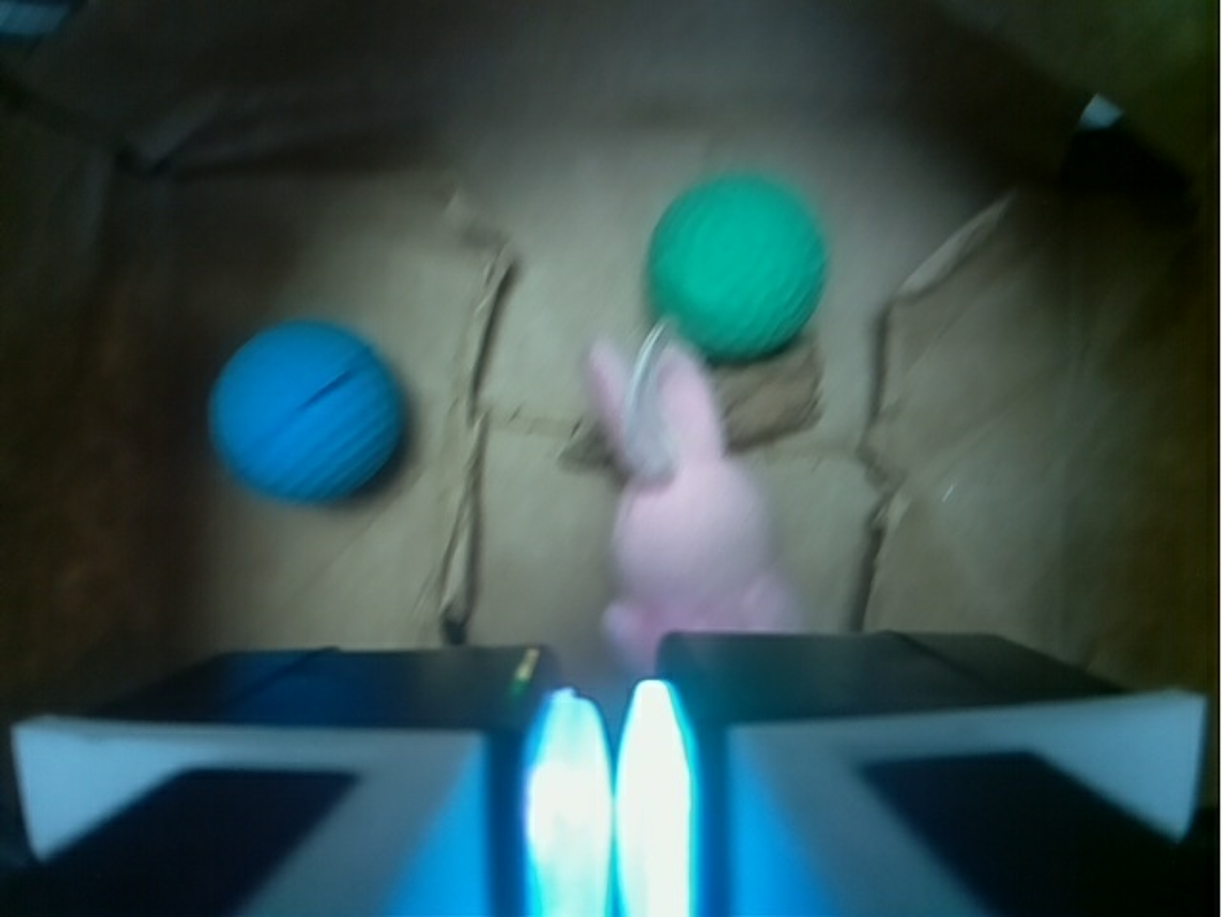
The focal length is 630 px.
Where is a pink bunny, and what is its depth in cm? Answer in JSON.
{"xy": [692, 526], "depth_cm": 13.2}
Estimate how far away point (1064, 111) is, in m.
0.143
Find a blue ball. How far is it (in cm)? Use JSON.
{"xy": [306, 411], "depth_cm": 13.3}
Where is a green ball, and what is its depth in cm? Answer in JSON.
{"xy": [737, 264], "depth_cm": 12.7}
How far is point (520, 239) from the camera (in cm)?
16.1
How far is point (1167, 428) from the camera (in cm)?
14.0
